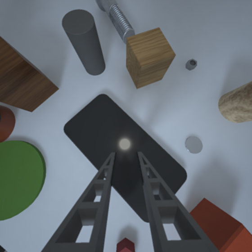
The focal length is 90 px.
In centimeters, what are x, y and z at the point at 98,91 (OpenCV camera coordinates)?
(-4.0, -5.0, 13.4)

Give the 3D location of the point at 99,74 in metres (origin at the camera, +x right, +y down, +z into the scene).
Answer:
(-0.040, -0.077, 0.137)

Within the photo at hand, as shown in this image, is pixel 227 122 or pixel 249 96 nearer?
pixel 249 96

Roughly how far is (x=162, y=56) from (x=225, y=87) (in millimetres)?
117

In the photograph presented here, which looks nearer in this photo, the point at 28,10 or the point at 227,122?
the point at 227,122

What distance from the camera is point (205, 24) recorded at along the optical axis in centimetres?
15.9

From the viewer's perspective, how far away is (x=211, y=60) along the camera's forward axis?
14.6cm

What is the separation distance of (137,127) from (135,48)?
0.285 ft

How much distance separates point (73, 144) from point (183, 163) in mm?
143

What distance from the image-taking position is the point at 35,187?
0.107m

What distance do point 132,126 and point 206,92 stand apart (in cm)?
12.1

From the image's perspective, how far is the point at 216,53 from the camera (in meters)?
0.148

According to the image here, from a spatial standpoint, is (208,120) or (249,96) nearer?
(249,96)

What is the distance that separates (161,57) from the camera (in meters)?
0.098

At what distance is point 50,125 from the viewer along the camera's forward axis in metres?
0.124

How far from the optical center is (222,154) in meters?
0.120

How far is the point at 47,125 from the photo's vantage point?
12.4 centimetres
